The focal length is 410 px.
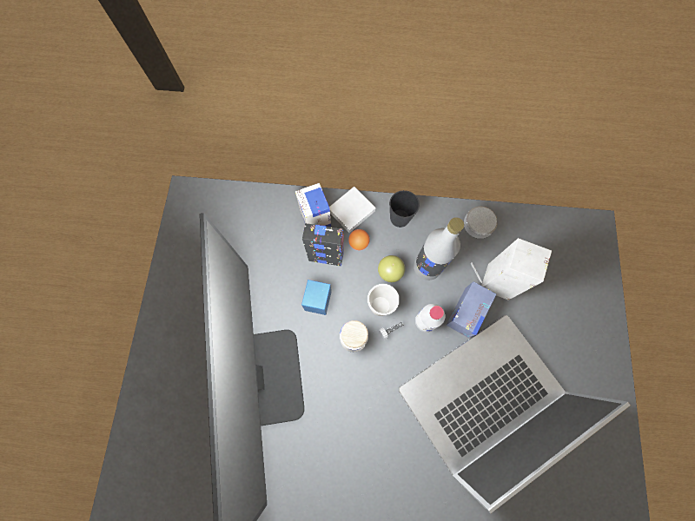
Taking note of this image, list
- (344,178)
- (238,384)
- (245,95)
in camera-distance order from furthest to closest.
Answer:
(245,95) > (344,178) > (238,384)

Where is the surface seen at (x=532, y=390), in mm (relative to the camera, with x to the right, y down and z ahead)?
(453, 317, 995)

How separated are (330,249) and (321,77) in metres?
1.562

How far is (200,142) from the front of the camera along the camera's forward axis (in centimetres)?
208.3

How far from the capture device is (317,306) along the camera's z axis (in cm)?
98.5

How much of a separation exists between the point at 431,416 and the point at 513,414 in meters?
0.198

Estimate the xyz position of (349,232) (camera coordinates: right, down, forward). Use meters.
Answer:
(0.006, -0.078, 1.125)

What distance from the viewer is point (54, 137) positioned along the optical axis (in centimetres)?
209.0

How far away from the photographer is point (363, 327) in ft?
3.101

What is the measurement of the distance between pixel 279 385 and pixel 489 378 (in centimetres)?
51.7

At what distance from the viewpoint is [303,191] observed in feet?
3.378

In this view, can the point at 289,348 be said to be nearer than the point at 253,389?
No

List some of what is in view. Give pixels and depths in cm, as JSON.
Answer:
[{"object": "box", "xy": [314, 206], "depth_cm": 101.8}, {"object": "cup", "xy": [382, 300], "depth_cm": 107.0}, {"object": "jar", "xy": [354, 336], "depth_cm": 93.9}]

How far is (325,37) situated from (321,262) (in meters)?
1.729

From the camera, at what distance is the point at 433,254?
914 millimetres

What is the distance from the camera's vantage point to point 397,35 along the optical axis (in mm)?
2291

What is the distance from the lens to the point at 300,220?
1.140 m

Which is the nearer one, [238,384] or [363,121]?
[238,384]
